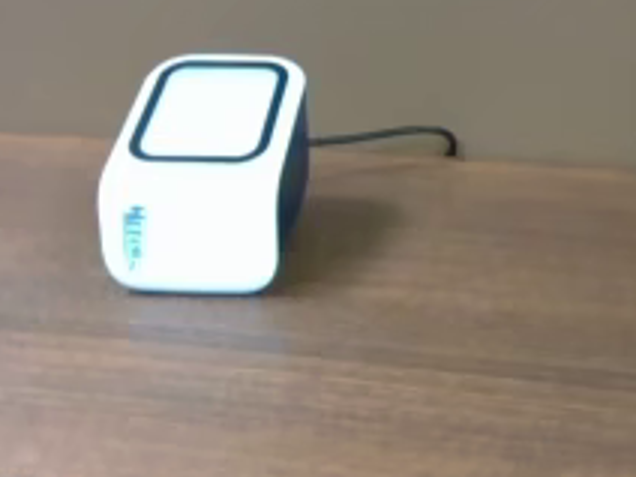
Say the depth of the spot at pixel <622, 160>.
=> 61.6 centimetres
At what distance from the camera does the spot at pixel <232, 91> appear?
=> 54.3 centimetres
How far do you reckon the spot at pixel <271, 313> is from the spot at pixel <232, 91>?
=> 12.7 centimetres
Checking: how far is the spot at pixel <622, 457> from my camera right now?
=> 37.7 centimetres
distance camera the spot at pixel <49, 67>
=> 71.1 centimetres
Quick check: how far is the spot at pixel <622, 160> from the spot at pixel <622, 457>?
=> 28.7 centimetres
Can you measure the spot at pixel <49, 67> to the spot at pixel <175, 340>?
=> 30.5 centimetres
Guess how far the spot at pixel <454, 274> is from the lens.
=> 51.6 centimetres
